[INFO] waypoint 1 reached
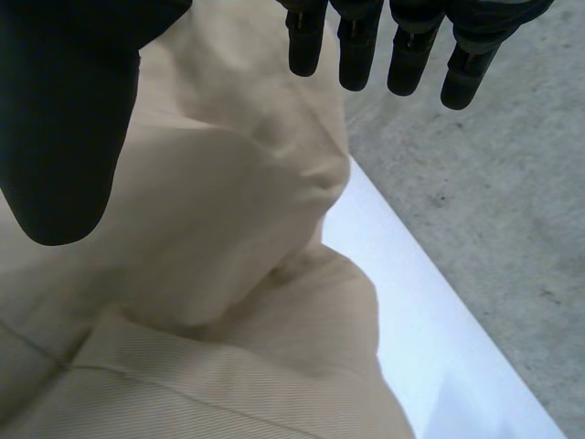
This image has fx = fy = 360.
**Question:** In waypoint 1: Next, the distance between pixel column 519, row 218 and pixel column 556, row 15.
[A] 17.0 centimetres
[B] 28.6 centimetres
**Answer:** B

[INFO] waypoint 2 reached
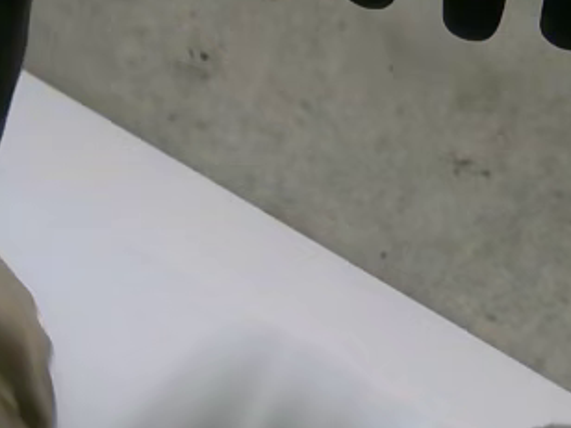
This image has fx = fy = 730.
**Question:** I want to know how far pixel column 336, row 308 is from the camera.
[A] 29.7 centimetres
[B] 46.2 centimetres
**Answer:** B

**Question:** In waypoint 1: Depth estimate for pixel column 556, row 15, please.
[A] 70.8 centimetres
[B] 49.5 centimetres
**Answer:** B

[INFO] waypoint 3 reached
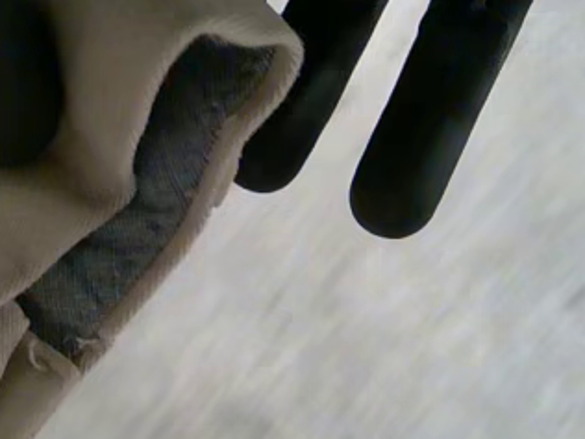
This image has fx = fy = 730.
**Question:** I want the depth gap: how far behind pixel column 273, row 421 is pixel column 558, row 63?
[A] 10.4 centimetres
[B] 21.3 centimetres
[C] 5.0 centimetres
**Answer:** B

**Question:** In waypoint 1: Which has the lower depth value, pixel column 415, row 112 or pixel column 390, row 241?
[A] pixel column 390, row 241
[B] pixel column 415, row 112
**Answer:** A

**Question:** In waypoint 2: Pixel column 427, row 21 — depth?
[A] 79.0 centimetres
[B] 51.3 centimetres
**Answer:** B

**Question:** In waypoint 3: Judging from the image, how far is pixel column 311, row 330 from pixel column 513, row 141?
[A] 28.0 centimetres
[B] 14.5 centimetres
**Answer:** A

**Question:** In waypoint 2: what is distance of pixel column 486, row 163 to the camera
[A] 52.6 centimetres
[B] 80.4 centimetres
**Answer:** A

